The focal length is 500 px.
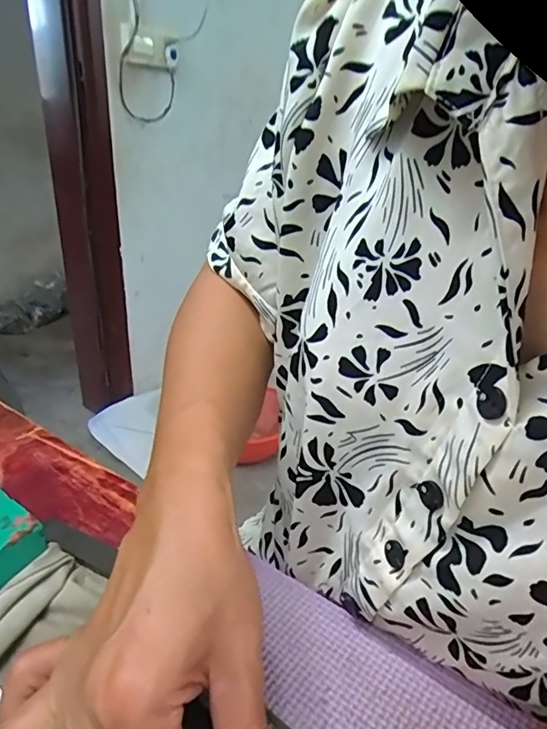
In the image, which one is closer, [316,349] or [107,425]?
[316,349]

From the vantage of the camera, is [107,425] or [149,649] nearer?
[149,649]

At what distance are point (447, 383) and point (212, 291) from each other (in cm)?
19.5

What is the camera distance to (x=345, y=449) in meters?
0.249

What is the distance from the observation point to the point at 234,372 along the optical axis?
300 millimetres

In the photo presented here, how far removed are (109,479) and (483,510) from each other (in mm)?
279

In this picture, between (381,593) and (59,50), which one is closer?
(381,593)

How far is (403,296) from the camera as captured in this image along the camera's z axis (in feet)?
0.701

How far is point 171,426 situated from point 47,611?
0.115 meters

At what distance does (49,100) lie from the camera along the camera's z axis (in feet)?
4.892

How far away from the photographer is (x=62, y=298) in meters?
2.611

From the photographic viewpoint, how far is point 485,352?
0.189 metres

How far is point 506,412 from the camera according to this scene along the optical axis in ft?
0.577

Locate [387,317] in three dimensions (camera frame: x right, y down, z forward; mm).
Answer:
(50, -21, 219)

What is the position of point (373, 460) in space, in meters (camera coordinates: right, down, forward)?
(0.047, 0.045, 0.239)

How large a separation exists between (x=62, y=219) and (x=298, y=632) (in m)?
1.602

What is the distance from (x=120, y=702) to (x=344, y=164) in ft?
0.799

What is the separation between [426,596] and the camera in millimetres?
217

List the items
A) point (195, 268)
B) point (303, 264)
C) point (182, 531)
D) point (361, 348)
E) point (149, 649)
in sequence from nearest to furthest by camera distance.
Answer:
point (149, 649), point (182, 531), point (361, 348), point (303, 264), point (195, 268)

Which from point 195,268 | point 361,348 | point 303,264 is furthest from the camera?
point 195,268

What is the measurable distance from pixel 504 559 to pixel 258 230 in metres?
0.222

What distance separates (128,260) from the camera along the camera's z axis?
5.271 ft

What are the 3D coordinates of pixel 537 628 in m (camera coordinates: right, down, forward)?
(0.095, 0.095, 0.182)
